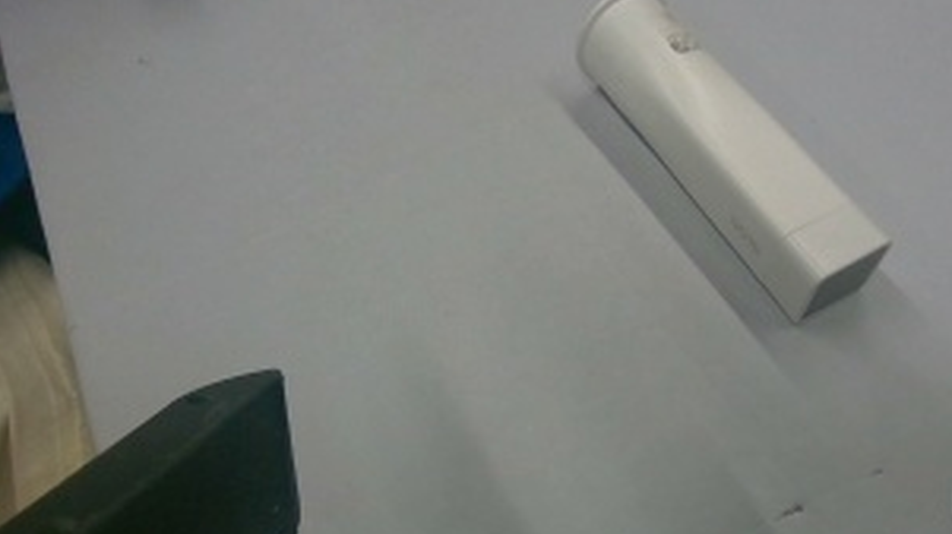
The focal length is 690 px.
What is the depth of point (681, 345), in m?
0.150
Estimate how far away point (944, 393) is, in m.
0.141
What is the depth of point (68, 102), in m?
0.202
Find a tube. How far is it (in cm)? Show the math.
Location: (729, 150)
Edges: (680, 189), (766, 110)
Size in the image = √((766 - 680)² + (189 - 110)²) = 117 px
Real size ≈ 2.5 cm
Depth = focal length · real size / size in the image = 690 · 2.5 / 117 = 14.7 cm
